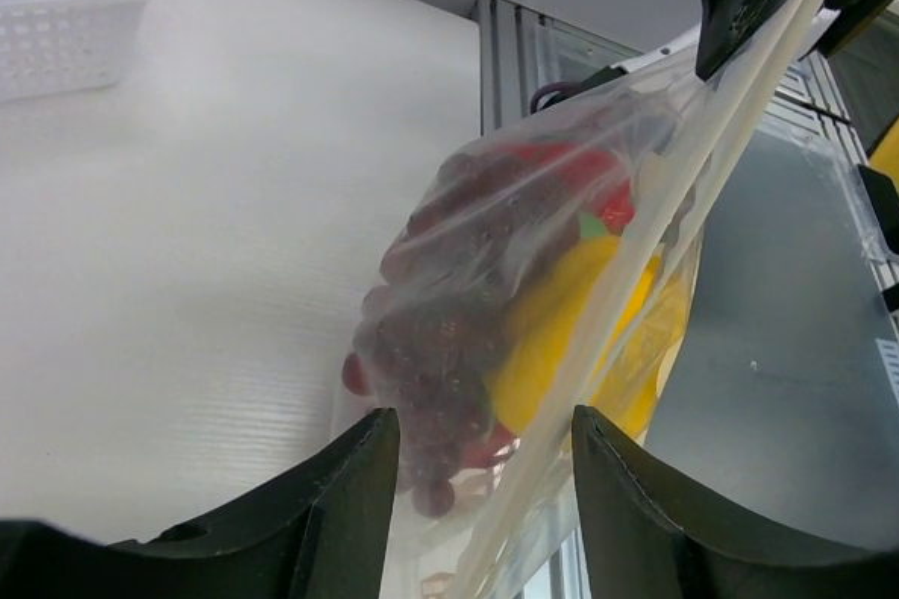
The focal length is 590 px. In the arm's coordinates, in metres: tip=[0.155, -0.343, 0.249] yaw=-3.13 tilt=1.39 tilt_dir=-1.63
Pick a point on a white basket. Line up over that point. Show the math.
White basket: at (58, 35)
Spot straight below the gripper: (339, 564)
Gap right in the image ≈ -0.208 m
Gap up in the image ≈ 0.266 m
Image right, in the arm's axes = (cos(yaw), sin(yaw)) = (cos(-3.13), sin(-3.13)) = (-1.000, -0.012)
Image up, in the arm's axes = (-sin(yaw), cos(yaw)) = (0.012, -1.000)
Move = gap right * image right + gap up * image up = -0.208 * (-1.000, -0.012) + 0.266 * (0.012, -1.000) = (0.211, -0.264) m
Target = tip + move = (0.155, -0.343) + (0.211, -0.264) = (0.366, -0.607) m
Length of the move = sqrt(0.211^2 + (-0.264)^2) = 0.338 m
Lined up already (within 0.02 m)? 0.338 >= 0.02, so no
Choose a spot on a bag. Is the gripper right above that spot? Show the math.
Bag: at (529, 299)
Spot straight below the gripper: (339, 564)
Gap right in the image ≈ 0.028 m
Gap up in the image ≈ 0.061 m
Image right, in the arm's axes = (cos(yaw), sin(yaw)) = (cos(-3.13), sin(-3.13)) = (-1.000, -0.012)
Image up, in the arm's axes = (-sin(yaw), cos(yaw)) = (0.012, -1.000)
Move = gap right * image right + gap up * image up = 0.028 * (-1.000, -0.012) + 0.061 * (0.012, -1.000) = (-0.027, -0.061) m
Target = tip + move = (0.155, -0.343) + (-0.027, -0.061) = (0.128, -0.404) m
Length of the move = sqrt((-0.027)^2 + (-0.061)^2) = 0.067 m
Lined up (within 0.02 m)? 0.067 >= 0.02, so no
